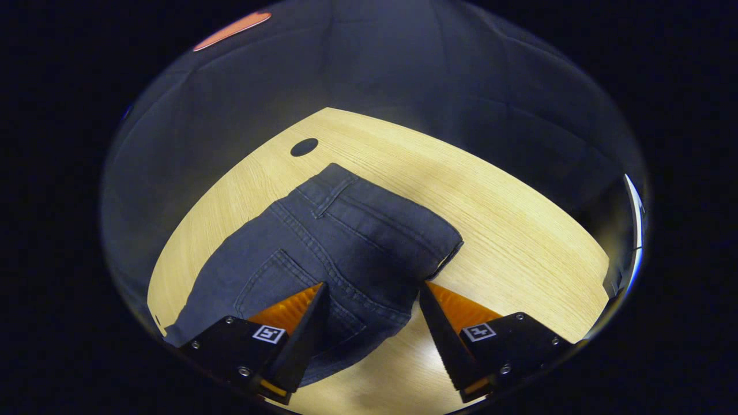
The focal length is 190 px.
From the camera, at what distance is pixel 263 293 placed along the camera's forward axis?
14.9cm

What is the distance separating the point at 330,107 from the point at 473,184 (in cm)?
36.6

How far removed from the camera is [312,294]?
0.125 m

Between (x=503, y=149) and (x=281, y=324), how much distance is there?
0.745 metres

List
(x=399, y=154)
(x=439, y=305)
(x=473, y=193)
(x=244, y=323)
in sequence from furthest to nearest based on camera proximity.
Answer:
(x=399, y=154)
(x=473, y=193)
(x=439, y=305)
(x=244, y=323)

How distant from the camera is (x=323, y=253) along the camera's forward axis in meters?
0.167

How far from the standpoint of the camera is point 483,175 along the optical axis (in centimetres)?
21.2

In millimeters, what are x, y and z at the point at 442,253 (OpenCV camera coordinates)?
(64, 42, 153)

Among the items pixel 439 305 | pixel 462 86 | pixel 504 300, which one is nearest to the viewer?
pixel 439 305

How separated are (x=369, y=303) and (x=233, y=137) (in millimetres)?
379

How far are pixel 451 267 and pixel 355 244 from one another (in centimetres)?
9.5

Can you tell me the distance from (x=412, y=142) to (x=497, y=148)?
471 mm

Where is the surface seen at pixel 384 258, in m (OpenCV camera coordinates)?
(0.013, 0.046, 0.159)

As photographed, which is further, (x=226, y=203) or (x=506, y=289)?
(x=226, y=203)

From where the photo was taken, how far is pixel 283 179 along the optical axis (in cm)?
26.0

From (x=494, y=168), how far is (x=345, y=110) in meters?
0.340

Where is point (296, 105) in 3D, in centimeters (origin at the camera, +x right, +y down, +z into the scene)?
(-15.4, -25.1, 30.1)

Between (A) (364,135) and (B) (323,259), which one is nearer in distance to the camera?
(B) (323,259)

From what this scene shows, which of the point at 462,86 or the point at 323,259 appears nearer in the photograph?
the point at 323,259

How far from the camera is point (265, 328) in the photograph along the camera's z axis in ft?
0.213

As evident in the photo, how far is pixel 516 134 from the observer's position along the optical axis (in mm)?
406

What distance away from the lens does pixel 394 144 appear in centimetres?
26.6

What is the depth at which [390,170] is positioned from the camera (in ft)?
0.776
